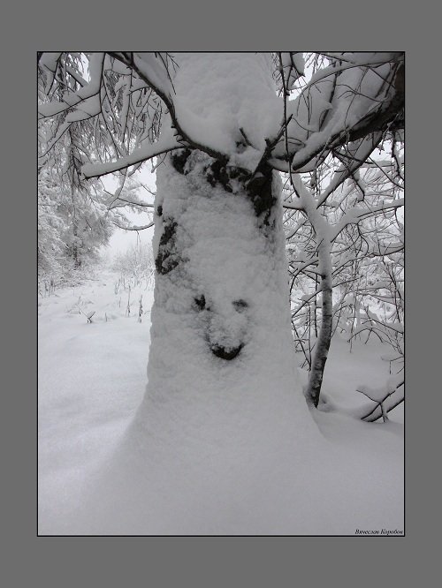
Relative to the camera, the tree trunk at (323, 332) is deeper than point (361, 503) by 2.1 ft.
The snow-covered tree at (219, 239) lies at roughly 4.7 ft from the camera.
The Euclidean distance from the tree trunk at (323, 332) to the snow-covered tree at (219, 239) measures 2.8 ft.
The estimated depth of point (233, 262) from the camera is 4.7 ft.
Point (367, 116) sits 4.3 ft from the camera.
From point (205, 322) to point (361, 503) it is 2.9 ft.
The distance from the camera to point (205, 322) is 4.6 ft.
